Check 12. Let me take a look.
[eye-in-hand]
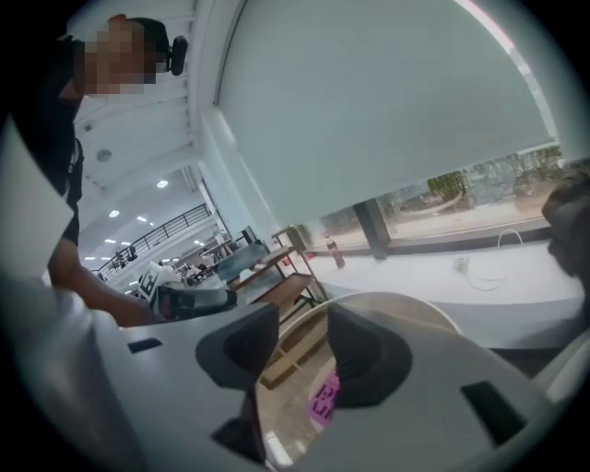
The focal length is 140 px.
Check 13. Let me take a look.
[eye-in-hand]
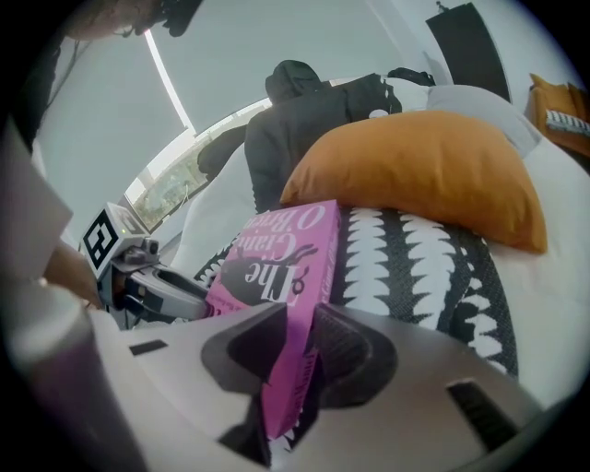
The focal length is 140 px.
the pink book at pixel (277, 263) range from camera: 14.3 centimetres
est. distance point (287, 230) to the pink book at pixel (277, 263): 3.9 centimetres
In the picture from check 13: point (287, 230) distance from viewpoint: 15.9 centimetres
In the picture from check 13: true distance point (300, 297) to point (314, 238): 5.9 centimetres
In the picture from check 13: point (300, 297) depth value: 11.7 centimetres
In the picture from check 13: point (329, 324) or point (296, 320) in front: point (329, 324)
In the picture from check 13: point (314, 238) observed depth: 14.1 centimetres
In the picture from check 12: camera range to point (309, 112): 56.4 centimetres
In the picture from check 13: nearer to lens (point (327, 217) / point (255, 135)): point (327, 217)
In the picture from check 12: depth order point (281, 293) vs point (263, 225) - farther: point (263, 225)
